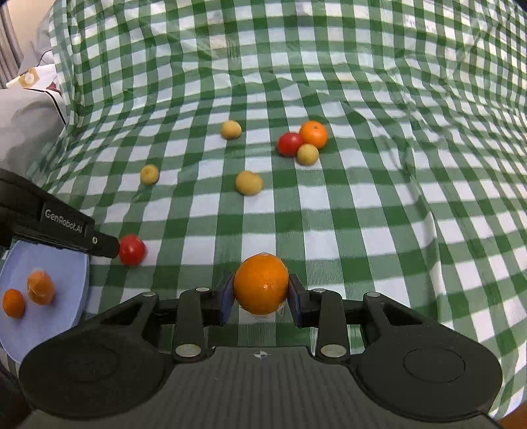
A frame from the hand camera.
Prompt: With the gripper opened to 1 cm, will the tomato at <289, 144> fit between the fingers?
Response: No

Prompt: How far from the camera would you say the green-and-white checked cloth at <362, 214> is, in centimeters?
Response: 24.4 cm

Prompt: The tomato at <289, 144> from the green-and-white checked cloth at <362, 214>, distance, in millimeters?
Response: 122 mm

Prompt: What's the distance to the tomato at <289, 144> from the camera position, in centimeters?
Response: 29.0 cm

